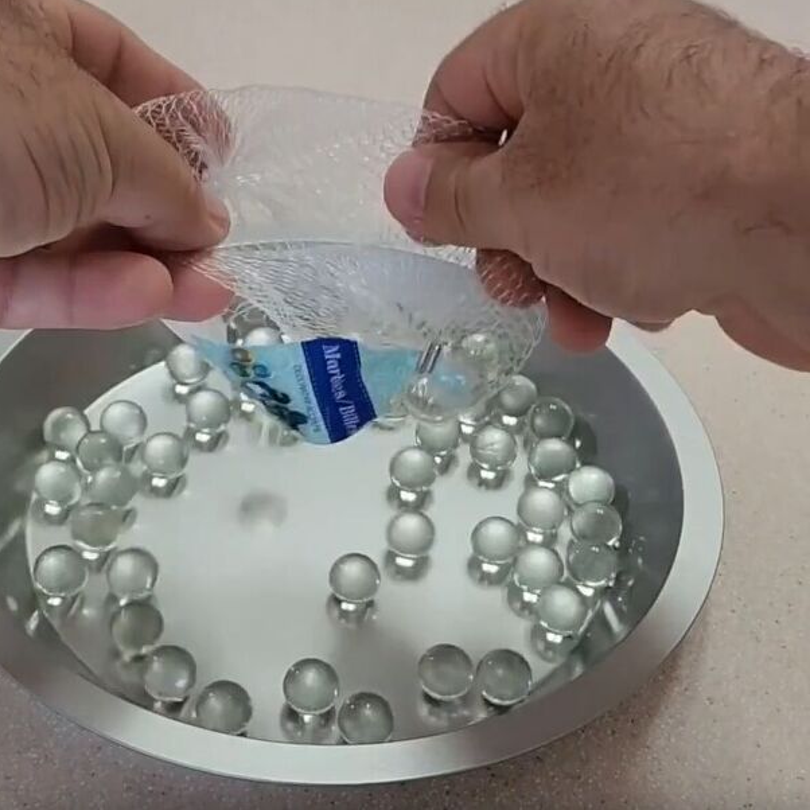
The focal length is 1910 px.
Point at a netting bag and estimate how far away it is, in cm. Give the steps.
Location: (343, 237)
Edge pixels: (174, 96), (501, 386)
Span in the image = √((501 - 174)² + (386 - 96)²) = 437 px
Real span ≈ 11.7 cm
Distance from the camera = focal length · real span / span in the image = 1910 · 11.7 / 437 = 51.1 cm
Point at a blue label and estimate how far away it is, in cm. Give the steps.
Location: (318, 381)
Edge pixels: (191, 341), (401, 392)
Span in the image = √((401 - 191)² + (392 - 341)²) = 216 px
Real span ≈ 5.9 cm
Distance from the camera = focal length · real span / span in the image = 1910 · 5.9 / 216 = 52.2 cm
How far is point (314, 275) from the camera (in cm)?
50.6
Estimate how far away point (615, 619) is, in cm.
54.3
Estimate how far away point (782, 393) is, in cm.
58.4
